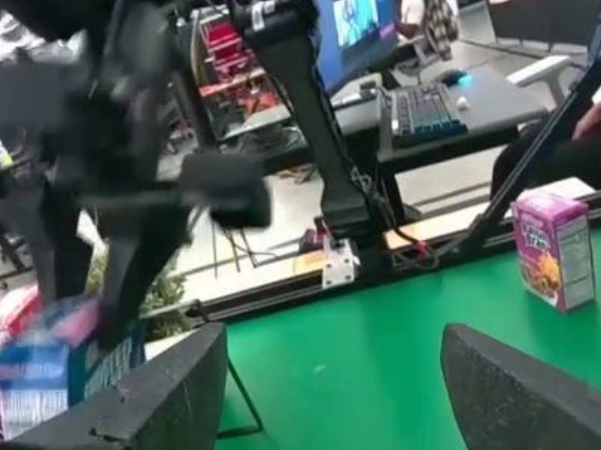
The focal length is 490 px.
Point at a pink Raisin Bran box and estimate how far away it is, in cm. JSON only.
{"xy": [551, 218], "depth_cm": 49.2}
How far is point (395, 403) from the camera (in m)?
0.51
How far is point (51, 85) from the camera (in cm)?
20.6
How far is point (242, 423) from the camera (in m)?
0.56
